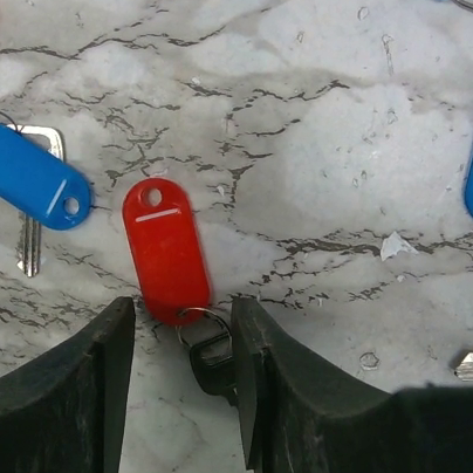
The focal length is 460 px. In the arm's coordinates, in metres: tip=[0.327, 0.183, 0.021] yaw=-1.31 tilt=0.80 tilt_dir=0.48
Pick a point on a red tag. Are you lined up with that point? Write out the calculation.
Red tag: pixel (168, 248)
Going straight down, the gripper lands at: (183, 304)
Offset right in the picture ~ -0.004 m
Offset up in the picture ~ 0.019 m
Picture right, in the arm's axes = (cos(yaw), sin(yaw)) = (cos(-1.31), sin(-1.31)) = (0.258, -0.966)
Picture up, in the arm's axes = (-sin(yaw), cos(yaw)) = (0.966, 0.258)
Move = offset right * picture right + offset up * picture up = -0.004 * (0.258, -0.966) + 0.019 * (0.966, 0.258) = (0.017, 0.009) m
Target = tip + move = (0.327, 0.183) + (0.017, 0.009) = (0.344, 0.192) m
Distance to move = sqrt(0.017**2 + 0.009**2) = 0.019 m
Lined up (within 0.02 m)? 0.019 < 0.02, so yes
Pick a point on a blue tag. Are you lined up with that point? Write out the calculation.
Blue tag: pixel (27, 177)
Going straight down, the gripper lands at: (183, 304)
Offset right in the picture ~ -0.052 m
Offset up in the picture ~ 0.042 m
Picture right, in the arm's axes = (cos(yaw), sin(yaw)) = (cos(-1.31), sin(-1.31)) = (0.258, -0.966)
Picture up, in the arm's axes = (-sin(yaw), cos(yaw)) = (0.966, 0.258)
Move = offset right * picture right + offset up * picture up = -0.052 * (0.258, -0.966) + 0.042 * (0.966, 0.258) = (0.027, 0.061) m
Target = tip + move = (0.327, 0.183) + (0.027, 0.061) = (0.354, 0.244) m
Distance to move = sqrt(0.027**2 + 0.061**2) = 0.067 m
Lined up (within 0.02 m)? 0.067 >= 0.02, so no
